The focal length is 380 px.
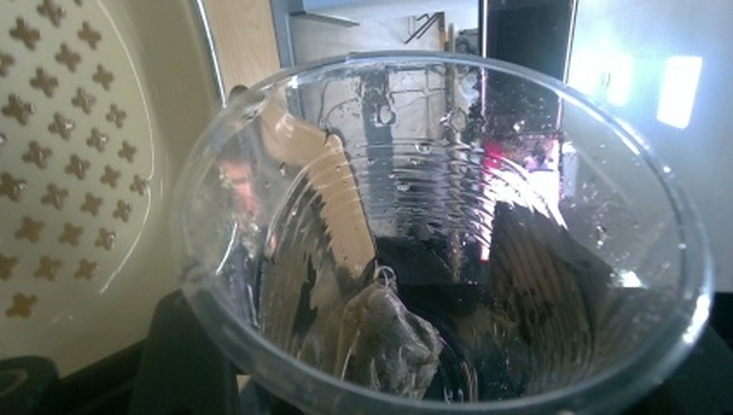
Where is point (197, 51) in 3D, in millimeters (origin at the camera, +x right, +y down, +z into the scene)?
(-59, -55, 132)

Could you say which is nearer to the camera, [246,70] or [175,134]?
[175,134]

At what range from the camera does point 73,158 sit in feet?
0.378

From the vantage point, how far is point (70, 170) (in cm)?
11.5

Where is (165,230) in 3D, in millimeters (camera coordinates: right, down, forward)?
(-76, 9, 141)

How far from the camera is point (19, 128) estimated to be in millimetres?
101

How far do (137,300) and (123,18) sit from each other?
9.5cm

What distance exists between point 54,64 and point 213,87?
0.149 ft

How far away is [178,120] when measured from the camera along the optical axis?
0.468ft

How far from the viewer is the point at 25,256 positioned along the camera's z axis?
0.104m

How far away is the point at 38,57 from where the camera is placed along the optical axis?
0.106 metres

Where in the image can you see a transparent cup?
(445, 234)

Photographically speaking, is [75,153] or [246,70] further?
[246,70]

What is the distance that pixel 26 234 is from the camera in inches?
4.09

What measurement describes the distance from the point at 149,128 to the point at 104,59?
0.026 meters

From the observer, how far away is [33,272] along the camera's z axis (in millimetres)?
106
